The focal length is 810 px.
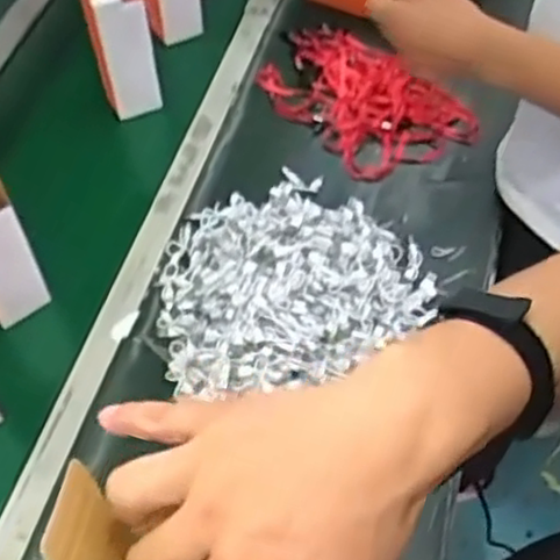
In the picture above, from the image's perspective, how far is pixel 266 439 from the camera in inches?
13.51

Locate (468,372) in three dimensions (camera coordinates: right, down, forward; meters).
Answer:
(0.087, 0.043, 0.367)

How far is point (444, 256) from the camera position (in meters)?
1.01

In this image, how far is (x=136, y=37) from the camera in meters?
1.10

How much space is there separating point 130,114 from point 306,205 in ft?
1.09

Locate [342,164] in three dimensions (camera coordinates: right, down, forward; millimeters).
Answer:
(86, -157, 1103)

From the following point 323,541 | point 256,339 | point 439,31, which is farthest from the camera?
point 256,339

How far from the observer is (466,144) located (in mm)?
1091

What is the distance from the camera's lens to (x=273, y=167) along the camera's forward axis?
1.09 m

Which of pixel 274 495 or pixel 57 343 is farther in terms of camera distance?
pixel 57 343

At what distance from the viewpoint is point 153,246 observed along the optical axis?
1033 millimetres

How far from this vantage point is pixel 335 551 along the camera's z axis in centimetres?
32.5

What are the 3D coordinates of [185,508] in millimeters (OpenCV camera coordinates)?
(-39, 95, 341)

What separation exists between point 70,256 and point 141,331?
9.02 inches

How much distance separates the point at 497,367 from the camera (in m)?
0.37

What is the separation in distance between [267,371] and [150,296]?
0.610 ft

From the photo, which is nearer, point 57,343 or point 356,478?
point 356,478

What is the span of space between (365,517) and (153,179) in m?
0.94

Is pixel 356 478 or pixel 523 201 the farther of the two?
pixel 523 201

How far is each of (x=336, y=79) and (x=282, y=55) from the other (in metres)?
0.10

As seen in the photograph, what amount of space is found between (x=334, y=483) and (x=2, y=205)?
638mm

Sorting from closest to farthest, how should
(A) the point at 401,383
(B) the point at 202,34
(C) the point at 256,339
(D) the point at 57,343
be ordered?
1. (A) the point at 401,383
2. (C) the point at 256,339
3. (D) the point at 57,343
4. (B) the point at 202,34

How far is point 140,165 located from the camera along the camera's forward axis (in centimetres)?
120.6
